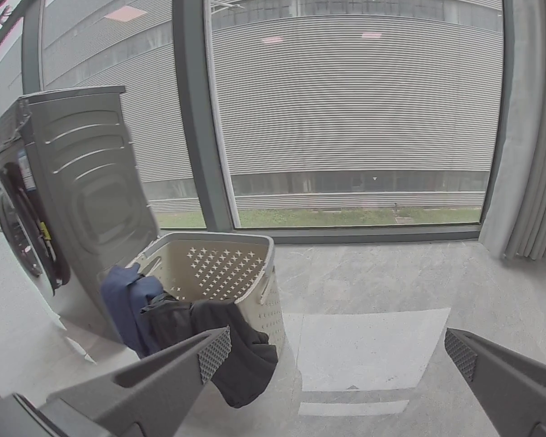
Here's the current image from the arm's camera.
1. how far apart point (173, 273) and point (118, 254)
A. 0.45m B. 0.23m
B. 0.23m
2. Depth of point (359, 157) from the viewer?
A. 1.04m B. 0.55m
A. 1.04m
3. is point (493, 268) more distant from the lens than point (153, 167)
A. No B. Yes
A. No
